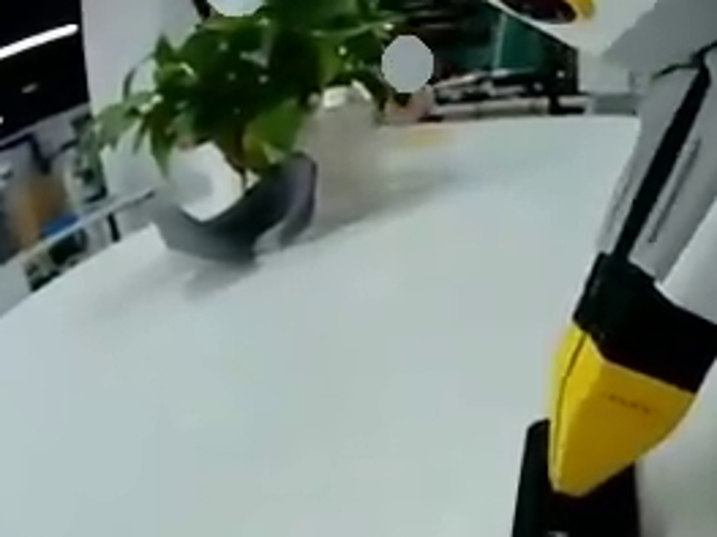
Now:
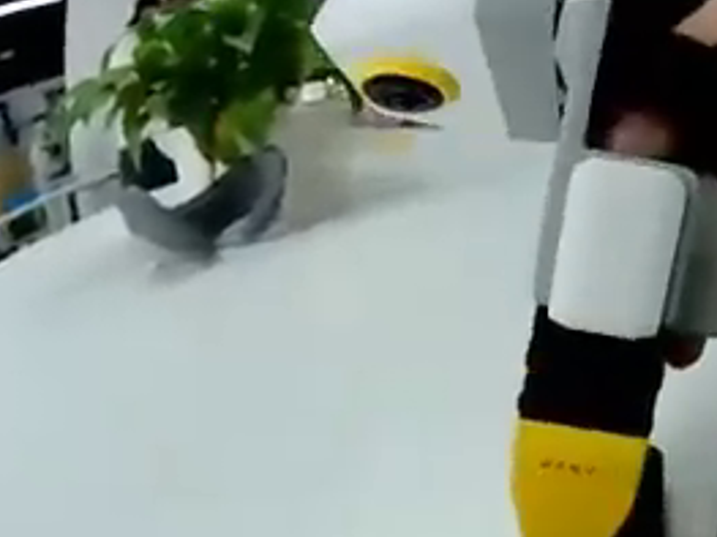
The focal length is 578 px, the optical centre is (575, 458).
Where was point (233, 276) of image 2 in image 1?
[269, 282]
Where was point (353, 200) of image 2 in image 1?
[386, 198]
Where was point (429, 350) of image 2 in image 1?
[461, 339]
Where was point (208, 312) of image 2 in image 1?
[247, 318]
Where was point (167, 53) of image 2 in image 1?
[186, 73]
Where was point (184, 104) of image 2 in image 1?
[208, 121]
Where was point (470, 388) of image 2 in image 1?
[501, 373]
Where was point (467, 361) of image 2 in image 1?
[499, 347]
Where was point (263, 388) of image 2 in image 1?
[300, 387]
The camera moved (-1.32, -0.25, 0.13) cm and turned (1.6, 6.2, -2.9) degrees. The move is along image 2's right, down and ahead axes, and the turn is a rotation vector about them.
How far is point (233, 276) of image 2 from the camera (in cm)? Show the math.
Match in image 1: (269, 282)
Lens distortion: too large to triangulate
Estimated depth ≈ 38.6 cm
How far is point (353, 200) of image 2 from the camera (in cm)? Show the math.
Match in image 1: (386, 198)
Lens distortion: too large to triangulate
Estimated depth ≈ 57.5 cm
